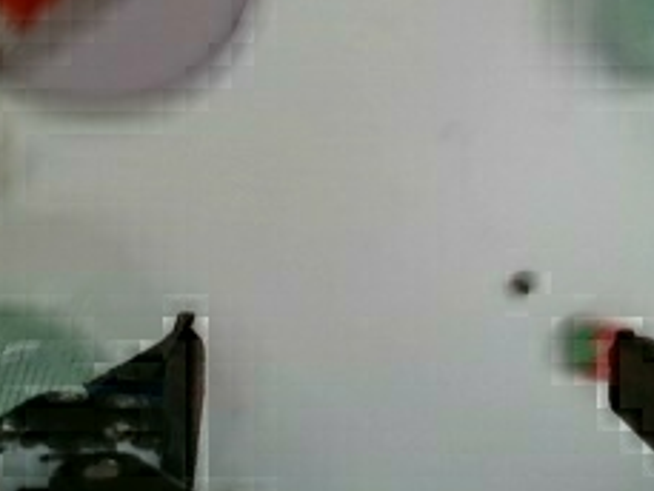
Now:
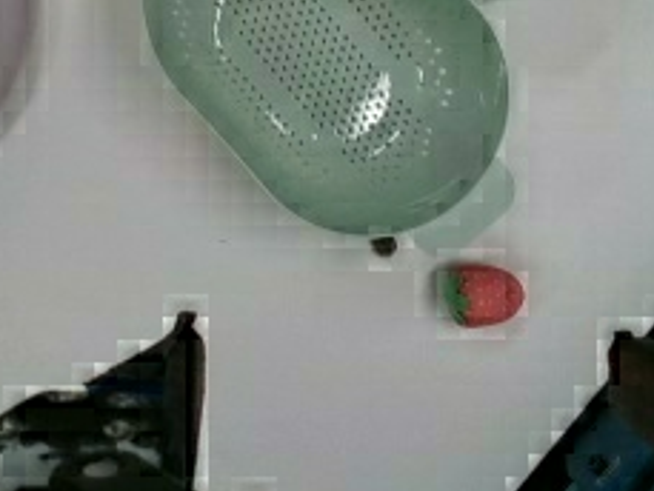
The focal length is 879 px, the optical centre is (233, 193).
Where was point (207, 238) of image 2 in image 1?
[27, 199]
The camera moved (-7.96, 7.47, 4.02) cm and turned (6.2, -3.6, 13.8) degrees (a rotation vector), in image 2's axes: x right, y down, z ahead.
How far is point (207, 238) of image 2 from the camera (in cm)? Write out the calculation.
Same point in image 1: (27, 199)
Lens distortion: small
Without the rotation = (27, 199) rotated by (-6.2, 3.6, -13.8) degrees = (101, 335)
Disparity in x = 101 - 207 = -106 px
Pixels from centre = 101 - 233 = -132 px
Depth = (focal length × move right - pixels from centre × move ahead) / disparity = (879 × (-7.96) - (-132) × 4.02) / (-106) = (-6996.84 - (-530.64)) / (-106) = -6466.2 / (-106) = 61.0 cm
